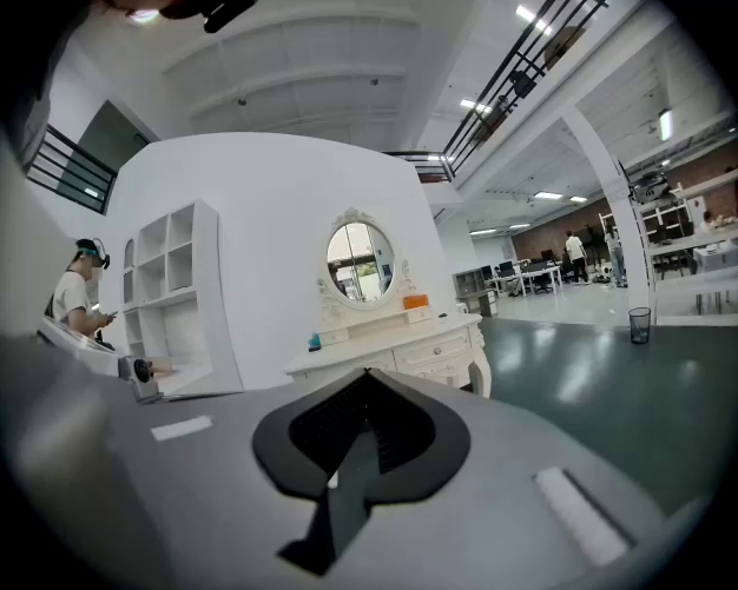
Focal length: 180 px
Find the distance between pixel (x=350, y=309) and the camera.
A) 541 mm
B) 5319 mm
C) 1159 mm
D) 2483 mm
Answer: C) 1159 mm
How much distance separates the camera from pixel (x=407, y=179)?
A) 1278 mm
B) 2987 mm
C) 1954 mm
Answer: A) 1278 mm
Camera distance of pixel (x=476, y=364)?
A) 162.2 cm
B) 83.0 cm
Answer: B) 83.0 cm
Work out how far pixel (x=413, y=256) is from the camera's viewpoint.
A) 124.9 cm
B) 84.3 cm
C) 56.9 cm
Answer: A) 124.9 cm
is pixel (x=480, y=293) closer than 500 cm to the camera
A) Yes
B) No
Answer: A) Yes
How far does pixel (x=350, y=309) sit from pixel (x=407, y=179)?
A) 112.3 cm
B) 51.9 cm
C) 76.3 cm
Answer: A) 112.3 cm
